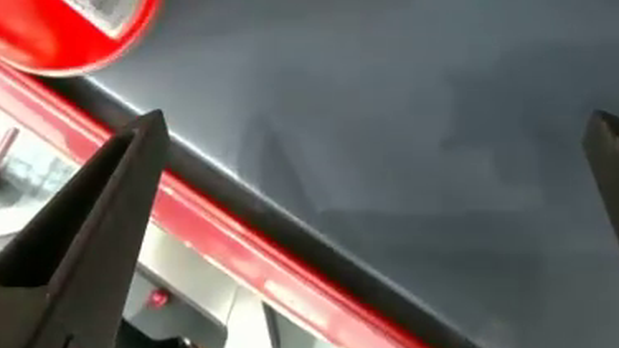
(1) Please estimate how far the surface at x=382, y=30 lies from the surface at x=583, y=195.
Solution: Close to 3 in.
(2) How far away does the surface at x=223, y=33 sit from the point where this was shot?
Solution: Its depth is about 7 in.
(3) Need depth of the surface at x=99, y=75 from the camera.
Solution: Its depth is about 7 in.
